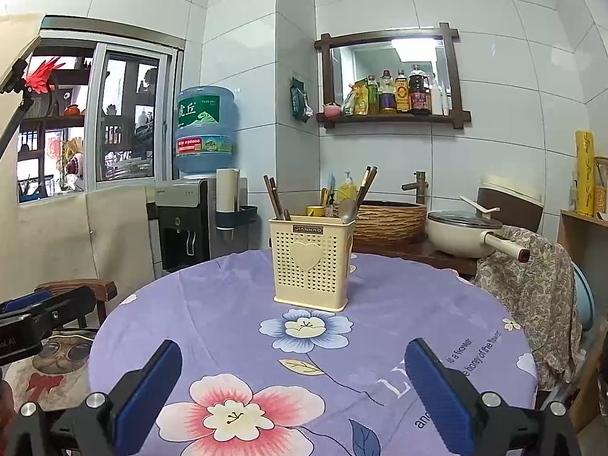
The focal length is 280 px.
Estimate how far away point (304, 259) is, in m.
0.480
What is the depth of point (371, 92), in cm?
112.0
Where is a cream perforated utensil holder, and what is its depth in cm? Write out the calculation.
Pixel: (312, 263)
Edge pixels: (273, 261), (349, 265)
Size in the image = √((349 − 273)² + (265 − 261)²) = 76 px
True size ≈ 13.7 cm
Distance from the camera = focal length × true size / size in the image = 280 × 13.7 / 76 = 50.5 cm
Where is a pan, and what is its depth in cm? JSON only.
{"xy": [469, 235], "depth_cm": 73.1}
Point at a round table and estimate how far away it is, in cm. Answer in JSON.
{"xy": [211, 312], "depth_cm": 47.5}
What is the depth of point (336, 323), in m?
0.440
